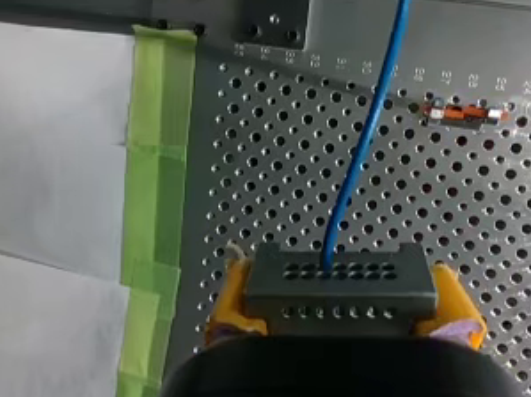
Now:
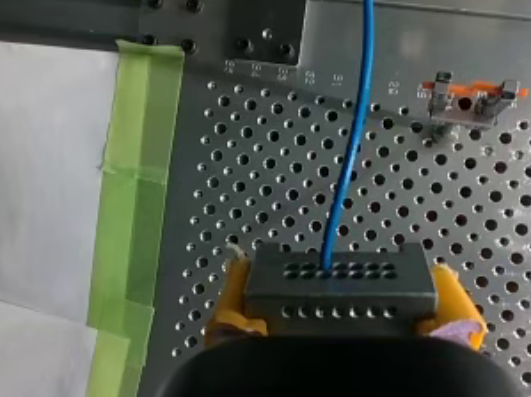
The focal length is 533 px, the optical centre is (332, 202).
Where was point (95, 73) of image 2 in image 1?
[112, 56]
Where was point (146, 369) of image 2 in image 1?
[175, 320]
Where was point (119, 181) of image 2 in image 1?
[143, 158]
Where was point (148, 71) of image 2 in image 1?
[163, 54]
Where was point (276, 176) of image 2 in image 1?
[285, 152]
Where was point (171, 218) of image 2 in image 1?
[191, 191]
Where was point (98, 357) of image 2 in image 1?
[132, 311]
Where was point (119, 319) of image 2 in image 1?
[149, 278]
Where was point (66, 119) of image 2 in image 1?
[89, 99]
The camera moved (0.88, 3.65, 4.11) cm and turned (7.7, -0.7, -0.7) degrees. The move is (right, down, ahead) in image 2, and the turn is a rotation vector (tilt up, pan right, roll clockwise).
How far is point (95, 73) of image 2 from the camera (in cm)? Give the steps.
Same point in image 1: (112, 56)
Lens distortion: small
With the camera's turn undone = (112, 56) rotated by (-7.7, 0.7, 0.7) degrees = (127, 129)
Shift in y = 129 - 73 = 56 px
Pixels from centre = 129 - 202 = -73 px
Depth = (focal length * move down - pixels from centre * move ahead) / shift = (533 * 3.65 - (-73) * 4.11) / 56 = (1945.45 - (-300.03)) / 56 = 2245.48 / 56 = 40.1 cm
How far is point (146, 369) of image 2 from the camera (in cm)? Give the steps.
Same point in image 1: (175, 320)
Lens distortion: small
With the camera's turn undone = (175, 320) rotated by (-7.7, 0.7, 0.7) degrees = (174, 395)
Shift in x = 174 - 146 = 28 px
Pixels from centre = 174 - 332 = -158 px
Depth = (focal length * move right - pixels from centre * move ahead) / shift = (533 * 0.88 - (-158) * 4.11) / 28 = (469.04 - (-649.38)) / 28 = 1118.42 / 28 = 39.9 cm
